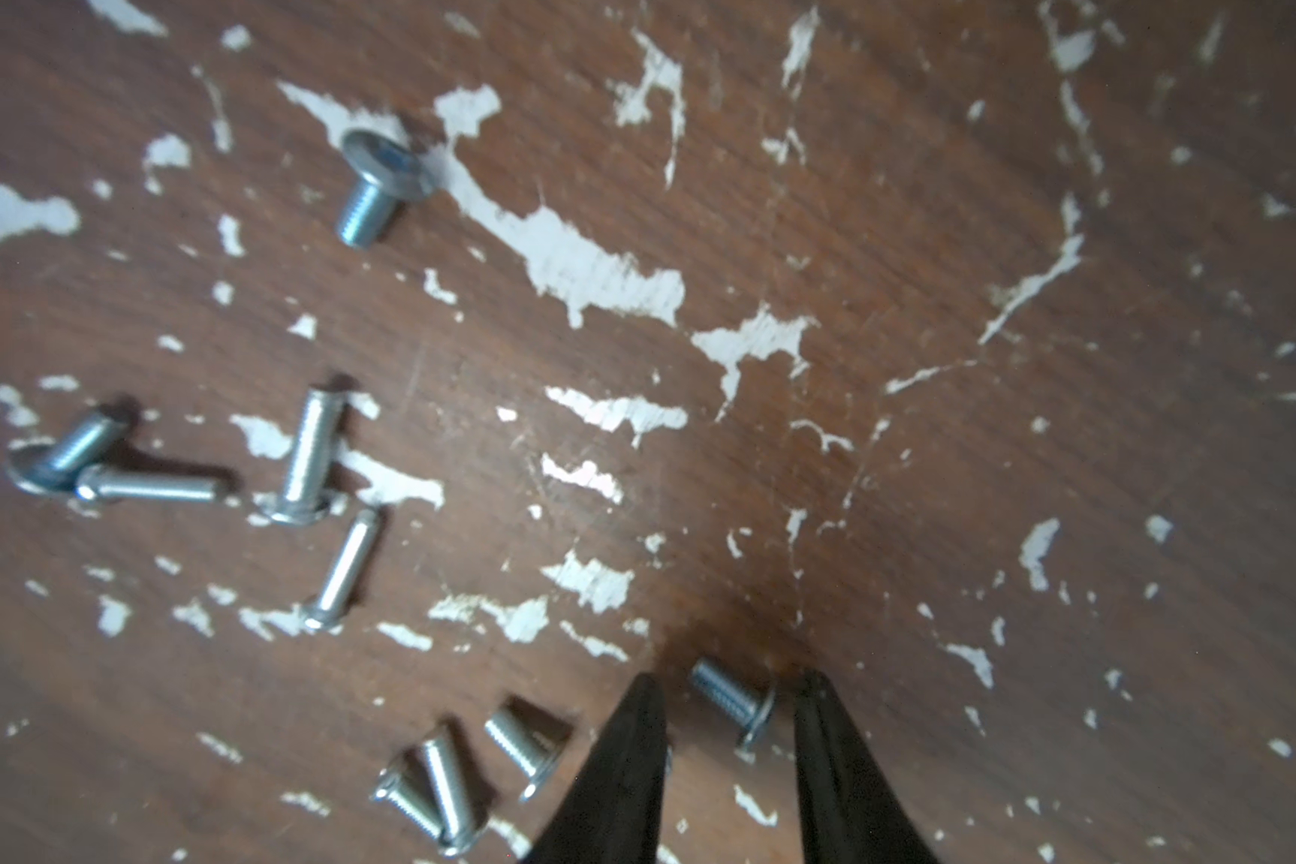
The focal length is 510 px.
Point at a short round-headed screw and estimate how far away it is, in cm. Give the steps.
Location: (323, 611)
Edge pixels: (311, 630), (380, 514)
Size in the image = sqrt((380 - 311)**2 + (630 - 514)**2) = 135 px
Actual size ~ 2.4 cm
Depth = focal length * actual size / size in the image = 510 * 2.4 / 135 = 9.1 cm
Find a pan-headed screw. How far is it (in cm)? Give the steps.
Location: (533, 755)
Edge pixels: (487, 723), (544, 781)
Size in the image = sqrt((544 - 487)**2 + (781 - 723)**2) = 81 px
Actual size ~ 1.5 cm
Depth = focal length * actual size / size in the image = 510 * 1.5 / 81 = 9.4 cm
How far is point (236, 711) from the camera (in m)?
0.109
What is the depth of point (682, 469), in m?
0.088
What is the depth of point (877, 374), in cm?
8.1
